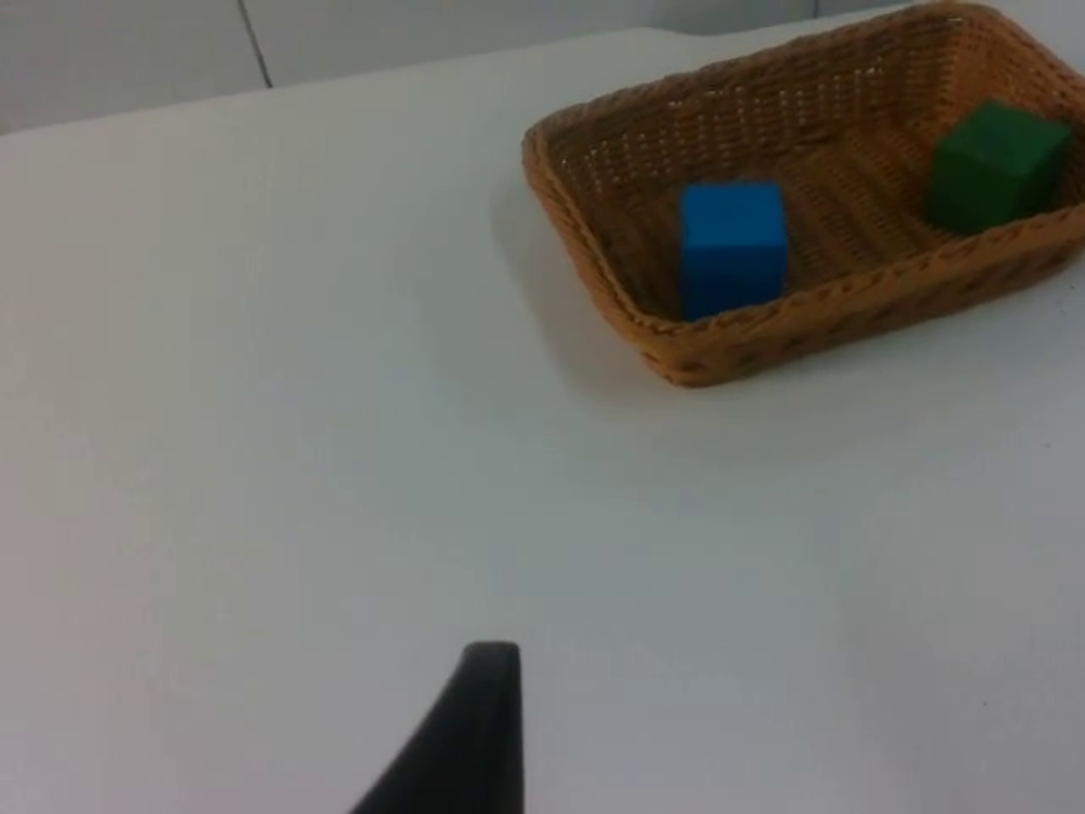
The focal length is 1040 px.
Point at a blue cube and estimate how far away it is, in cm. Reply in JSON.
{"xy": [734, 246], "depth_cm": 49.7}
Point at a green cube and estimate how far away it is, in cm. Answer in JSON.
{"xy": [997, 160], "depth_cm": 51.8}
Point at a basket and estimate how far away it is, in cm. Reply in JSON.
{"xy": [799, 331], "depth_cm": 49.3}
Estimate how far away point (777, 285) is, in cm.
51.2
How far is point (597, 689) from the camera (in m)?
0.42
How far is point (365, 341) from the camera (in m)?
0.56
